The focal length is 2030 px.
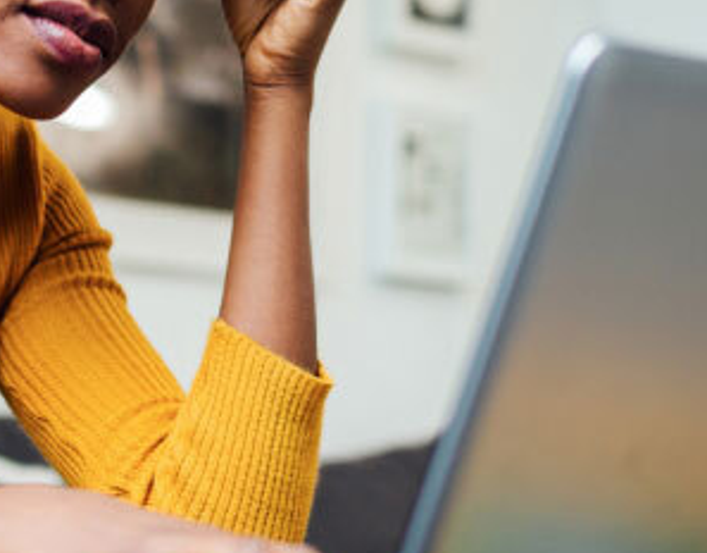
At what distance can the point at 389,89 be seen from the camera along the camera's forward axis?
3342mm

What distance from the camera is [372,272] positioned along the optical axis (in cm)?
328

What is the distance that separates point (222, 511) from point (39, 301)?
25 centimetres

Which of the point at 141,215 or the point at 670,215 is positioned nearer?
the point at 670,215

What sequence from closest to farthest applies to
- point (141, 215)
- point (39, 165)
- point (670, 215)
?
point (670, 215) → point (39, 165) → point (141, 215)

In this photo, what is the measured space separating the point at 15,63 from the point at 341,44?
2078mm

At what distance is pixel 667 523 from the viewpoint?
2.33 feet

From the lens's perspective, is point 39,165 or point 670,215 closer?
point 670,215

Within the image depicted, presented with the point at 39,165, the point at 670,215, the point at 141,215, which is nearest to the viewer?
the point at 670,215

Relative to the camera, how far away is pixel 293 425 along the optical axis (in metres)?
1.24

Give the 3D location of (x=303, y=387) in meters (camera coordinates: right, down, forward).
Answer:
(-0.03, 0.07, 1.25)

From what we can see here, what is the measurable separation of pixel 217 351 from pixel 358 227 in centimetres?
203

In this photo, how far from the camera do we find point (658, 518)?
2.32 feet

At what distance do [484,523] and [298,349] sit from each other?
628 millimetres

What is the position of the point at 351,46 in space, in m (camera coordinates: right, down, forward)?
(0.00, -0.37, 3.27)

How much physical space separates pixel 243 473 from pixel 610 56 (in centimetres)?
66

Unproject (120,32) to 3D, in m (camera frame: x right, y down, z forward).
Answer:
(-0.14, -0.14, 1.21)

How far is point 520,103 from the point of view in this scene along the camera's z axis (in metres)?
3.61

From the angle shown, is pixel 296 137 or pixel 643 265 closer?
pixel 643 265

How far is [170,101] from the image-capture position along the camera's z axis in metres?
2.93

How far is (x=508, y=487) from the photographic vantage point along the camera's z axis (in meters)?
0.65

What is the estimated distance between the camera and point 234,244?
4.26 ft

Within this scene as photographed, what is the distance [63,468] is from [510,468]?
2.47 ft
